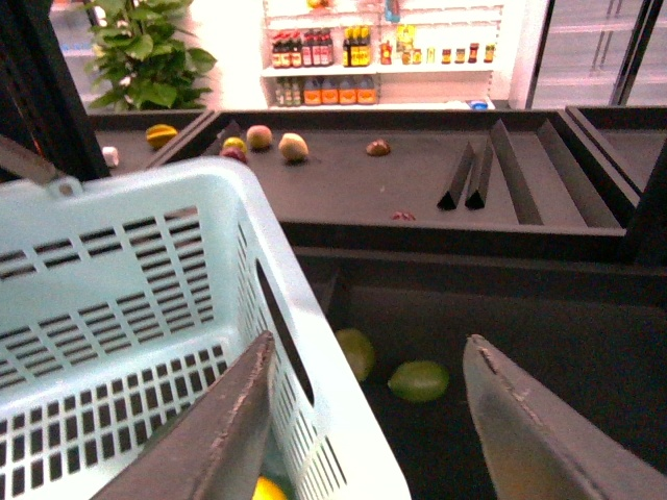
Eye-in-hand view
The z-distance from the camera to the point at (320, 349) is 0.23 m.
Measured from the camera, the point at (462, 113) is 1.39 m away.
Measured from the camera, the closer of the point at (15, 241) and the point at (204, 264) is the point at (15, 241).
